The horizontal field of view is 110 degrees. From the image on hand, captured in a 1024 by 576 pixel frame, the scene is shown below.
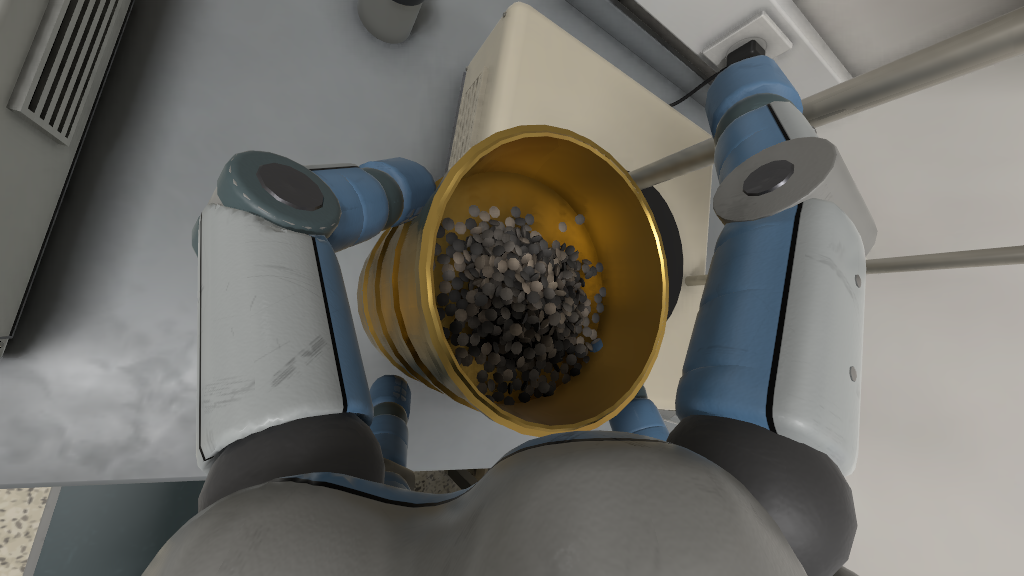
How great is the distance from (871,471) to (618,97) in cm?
59.7

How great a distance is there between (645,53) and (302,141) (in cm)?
54.5

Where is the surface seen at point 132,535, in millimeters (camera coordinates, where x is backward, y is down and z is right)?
(-724, 496, -760)

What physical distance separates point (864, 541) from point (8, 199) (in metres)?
0.90

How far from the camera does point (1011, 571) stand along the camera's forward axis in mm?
388

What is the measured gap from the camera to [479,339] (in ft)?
0.46

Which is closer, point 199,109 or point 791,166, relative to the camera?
point 791,166

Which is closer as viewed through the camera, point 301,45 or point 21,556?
point 301,45

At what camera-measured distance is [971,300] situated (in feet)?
1.47

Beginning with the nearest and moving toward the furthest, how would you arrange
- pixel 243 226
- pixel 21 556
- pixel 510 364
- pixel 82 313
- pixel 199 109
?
1. pixel 243 226
2. pixel 510 364
3. pixel 82 313
4. pixel 199 109
5. pixel 21 556

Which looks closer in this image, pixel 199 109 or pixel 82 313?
pixel 82 313

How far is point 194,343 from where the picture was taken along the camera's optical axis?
29.6cm

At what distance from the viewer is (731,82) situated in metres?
0.10

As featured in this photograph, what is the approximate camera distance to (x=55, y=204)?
24.6 cm

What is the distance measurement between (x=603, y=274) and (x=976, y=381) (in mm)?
581

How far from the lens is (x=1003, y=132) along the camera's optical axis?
45.5 centimetres

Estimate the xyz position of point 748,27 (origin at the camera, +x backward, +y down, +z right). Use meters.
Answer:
(-0.491, -0.354, 0.321)

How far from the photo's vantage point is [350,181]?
90 millimetres

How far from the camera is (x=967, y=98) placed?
487mm

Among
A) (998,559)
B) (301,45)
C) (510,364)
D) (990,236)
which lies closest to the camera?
(510,364)

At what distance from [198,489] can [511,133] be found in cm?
106.2

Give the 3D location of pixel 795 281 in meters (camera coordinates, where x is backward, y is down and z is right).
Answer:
(-0.054, -0.001, 0.042)
